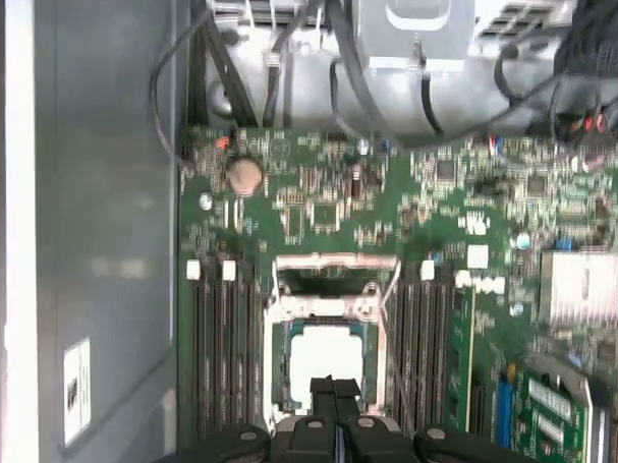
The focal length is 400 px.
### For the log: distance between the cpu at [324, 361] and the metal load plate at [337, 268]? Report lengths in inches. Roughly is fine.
around 2 in

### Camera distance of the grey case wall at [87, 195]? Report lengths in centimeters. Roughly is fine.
around 14 cm

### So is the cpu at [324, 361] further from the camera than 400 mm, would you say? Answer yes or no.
no

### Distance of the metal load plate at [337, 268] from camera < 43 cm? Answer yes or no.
yes

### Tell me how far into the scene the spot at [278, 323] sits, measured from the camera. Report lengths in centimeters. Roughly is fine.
around 25 cm

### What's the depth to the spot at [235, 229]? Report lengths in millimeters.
around 250 mm

